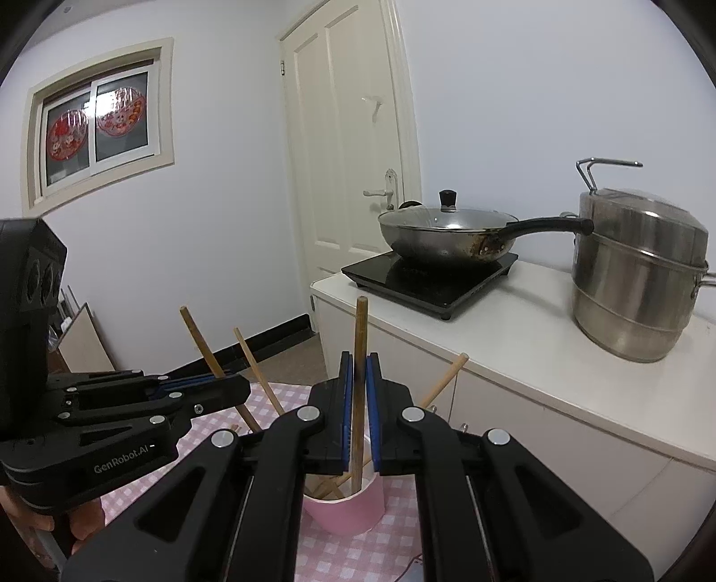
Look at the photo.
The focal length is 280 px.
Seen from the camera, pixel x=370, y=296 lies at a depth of 22 in.
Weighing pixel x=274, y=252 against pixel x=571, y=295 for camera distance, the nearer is pixel x=571, y=295.
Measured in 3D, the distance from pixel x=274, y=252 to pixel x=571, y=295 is 62 in.
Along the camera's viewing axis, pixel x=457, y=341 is 15 in out.
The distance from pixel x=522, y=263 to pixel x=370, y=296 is 18 in.
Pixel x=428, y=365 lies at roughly 16 in from the camera.
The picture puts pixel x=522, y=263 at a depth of 26 in.
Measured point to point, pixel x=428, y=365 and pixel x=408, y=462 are 15 in apart.
